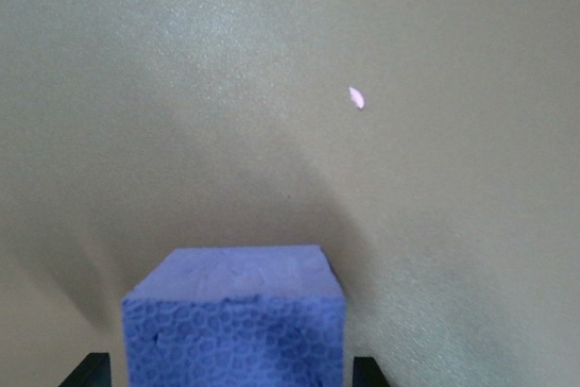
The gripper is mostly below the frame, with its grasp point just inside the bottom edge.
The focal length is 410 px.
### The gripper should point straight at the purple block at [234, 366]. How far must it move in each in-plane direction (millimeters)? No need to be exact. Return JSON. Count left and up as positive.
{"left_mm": -4, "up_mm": 28}

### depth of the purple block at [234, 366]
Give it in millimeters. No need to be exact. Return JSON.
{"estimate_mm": 110}

